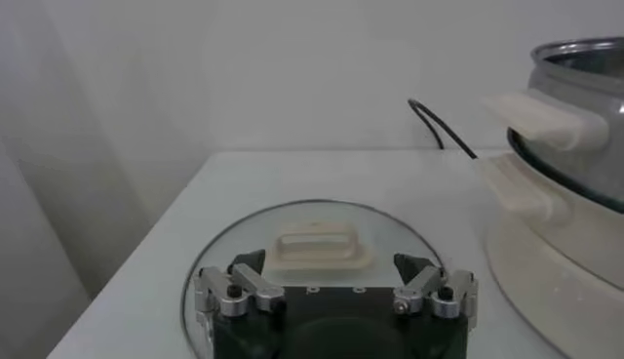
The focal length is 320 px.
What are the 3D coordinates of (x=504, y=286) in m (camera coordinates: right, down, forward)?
(0.187, 0.103, 0.311)

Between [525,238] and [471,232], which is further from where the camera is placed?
[471,232]

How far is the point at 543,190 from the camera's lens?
0.238 metres

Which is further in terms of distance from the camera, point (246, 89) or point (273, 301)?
point (246, 89)

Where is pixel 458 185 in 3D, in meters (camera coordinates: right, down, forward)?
(0.224, 0.008, 0.494)

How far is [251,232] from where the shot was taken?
41.1 centimetres

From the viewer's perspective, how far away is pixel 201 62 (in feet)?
1.830

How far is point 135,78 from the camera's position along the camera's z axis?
1.888 ft

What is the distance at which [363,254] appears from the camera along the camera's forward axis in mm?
327

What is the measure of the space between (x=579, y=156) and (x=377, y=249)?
21.5 centimetres

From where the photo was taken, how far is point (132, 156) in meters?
0.652

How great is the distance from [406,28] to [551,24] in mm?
226

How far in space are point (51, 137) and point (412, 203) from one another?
0.704 metres

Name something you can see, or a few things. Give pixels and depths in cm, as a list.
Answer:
- lid (322, 244): 30.7 cm

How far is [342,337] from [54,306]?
0.705 m

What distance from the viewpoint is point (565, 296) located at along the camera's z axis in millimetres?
244

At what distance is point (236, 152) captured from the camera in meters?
0.626

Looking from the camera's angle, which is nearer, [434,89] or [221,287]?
[221,287]
